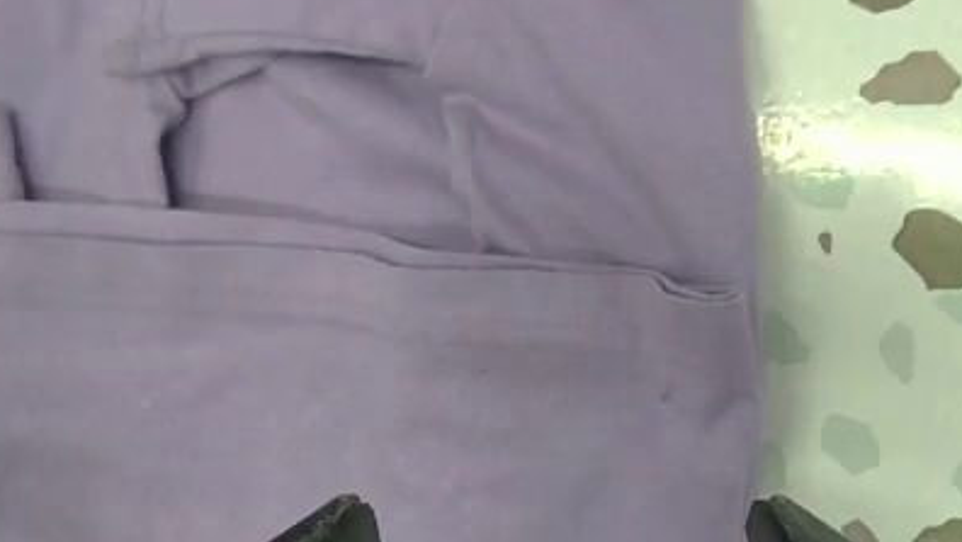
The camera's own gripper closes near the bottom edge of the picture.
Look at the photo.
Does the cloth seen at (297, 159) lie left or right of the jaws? Left.
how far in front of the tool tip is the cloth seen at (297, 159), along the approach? 5.2 inches.
